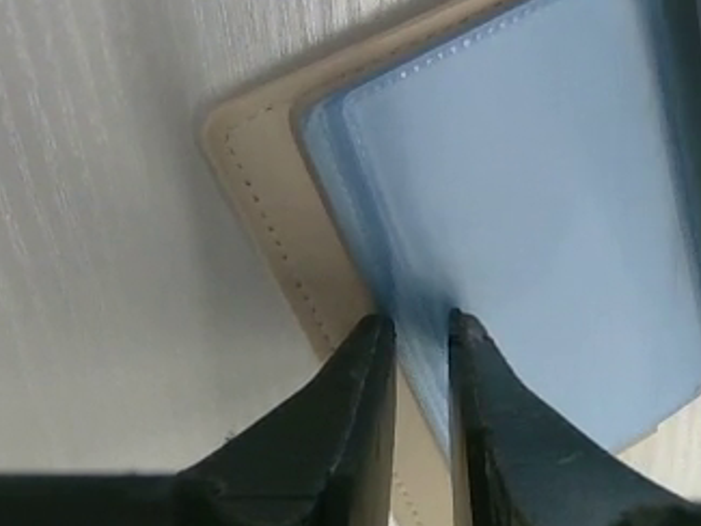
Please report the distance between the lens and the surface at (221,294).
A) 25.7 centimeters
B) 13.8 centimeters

B)

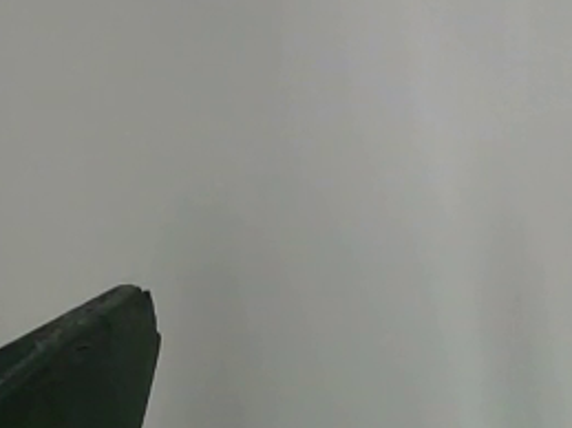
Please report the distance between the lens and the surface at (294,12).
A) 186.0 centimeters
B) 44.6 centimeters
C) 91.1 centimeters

B)

